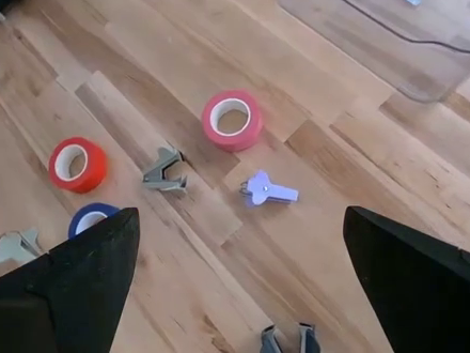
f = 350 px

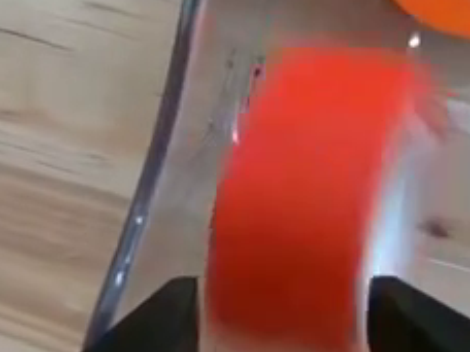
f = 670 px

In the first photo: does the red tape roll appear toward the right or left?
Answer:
left
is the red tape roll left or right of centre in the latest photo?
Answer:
right
